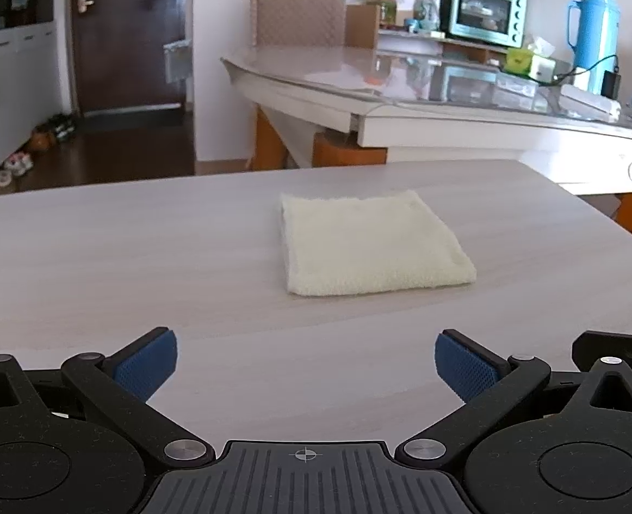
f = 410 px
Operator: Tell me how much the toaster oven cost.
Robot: I can't tell what the oven cost from a photo.
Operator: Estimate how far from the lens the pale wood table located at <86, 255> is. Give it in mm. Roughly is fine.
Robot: 316 millimetres
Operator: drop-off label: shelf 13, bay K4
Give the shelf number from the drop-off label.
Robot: Shelf 13
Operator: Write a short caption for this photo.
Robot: Folded cloth before a robot gripper
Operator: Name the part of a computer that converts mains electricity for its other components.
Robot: The power supply unit
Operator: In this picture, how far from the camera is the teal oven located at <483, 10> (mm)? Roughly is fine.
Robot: 1577 millimetres
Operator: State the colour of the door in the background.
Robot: The door is dark brown.
